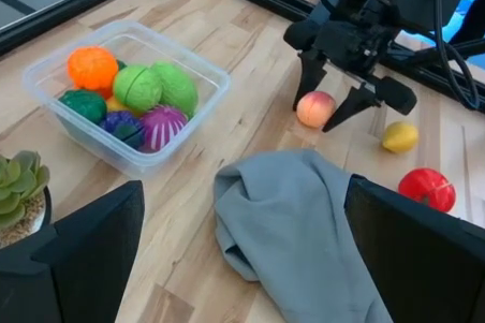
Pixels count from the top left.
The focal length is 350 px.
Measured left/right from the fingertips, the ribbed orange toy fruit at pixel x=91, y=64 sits 13.5 cm to the left.
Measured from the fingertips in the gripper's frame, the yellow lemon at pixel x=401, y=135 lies 25.1 cm to the right, 10.9 cm down and 34.9 cm forward.
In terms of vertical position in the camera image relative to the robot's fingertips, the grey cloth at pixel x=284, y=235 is further down.
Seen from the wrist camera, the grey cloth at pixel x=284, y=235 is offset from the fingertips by 5.8 cm to the right.
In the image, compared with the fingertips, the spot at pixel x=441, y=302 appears lower.
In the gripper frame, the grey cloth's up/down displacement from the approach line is 14.2 cm down.
